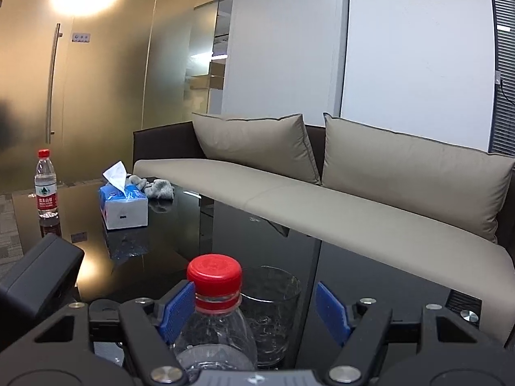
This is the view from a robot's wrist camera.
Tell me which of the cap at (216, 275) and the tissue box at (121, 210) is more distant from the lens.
I think the tissue box.
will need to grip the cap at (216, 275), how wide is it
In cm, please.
Maybe 2.7 cm.
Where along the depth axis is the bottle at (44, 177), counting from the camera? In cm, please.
The camera is 64.9 cm from the bottle at (44, 177).
